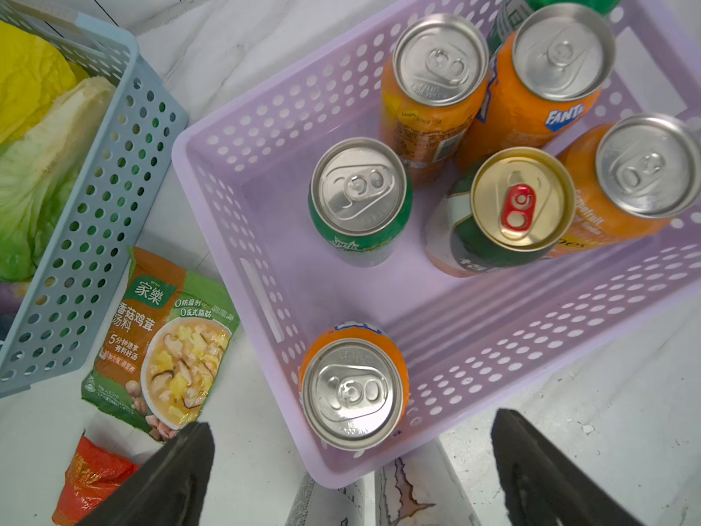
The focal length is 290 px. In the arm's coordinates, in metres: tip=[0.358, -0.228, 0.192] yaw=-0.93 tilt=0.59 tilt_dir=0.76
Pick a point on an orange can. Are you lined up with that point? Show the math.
Orange can: pixel (354, 391)
Going straight down, the gripper lands at: (344, 379)
Error right in the image ~ 0.006 m
Error up in the image ~ -0.006 m
Image right, in the arm's axes = (cos(yaw), sin(yaw)) = (cos(-0.93), sin(-0.93)) = (0.598, -0.802)
Image up, in the arm's axes = (-sin(yaw), cos(yaw)) = (0.802, 0.598)
Move = error right * image right + error up * image up = 0.006 * (0.598, -0.802) + (-0.006) * (0.802, 0.598) = (-0.001, -0.008) m
New position = tip + move = (0.358, -0.228) + (-0.001, -0.008) = (0.357, -0.236) m
Distance to move = sqrt((-0.001)**2 + (-0.008)**2) = 0.008 m
Lined up (within 0.02 m)? 0.008 < 0.02, so yes
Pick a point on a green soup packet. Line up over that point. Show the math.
Green soup packet: pixel (163, 340)
Going straight down, the gripper lands at: (344, 379)
Error right in the image ~ -0.176 m
Error up in the image ~ 0.005 m
Image right, in the arm's axes = (cos(yaw), sin(yaw)) = (cos(-0.93), sin(-0.93)) = (0.598, -0.802)
Image up, in the arm's axes = (-sin(yaw), cos(yaw)) = (0.802, 0.598)
Move = error right * image right + error up * image up = -0.176 * (0.598, -0.802) + 0.005 * (0.802, 0.598) = (-0.101, 0.144) m
New position = tip + move = (0.358, -0.228) + (-0.101, 0.144) = (0.257, -0.084) m
Distance to move = sqrt((-0.101)**2 + 0.144**2) = 0.176 m
Already lined up (within 0.02 m)? 0.176 >= 0.02, so no
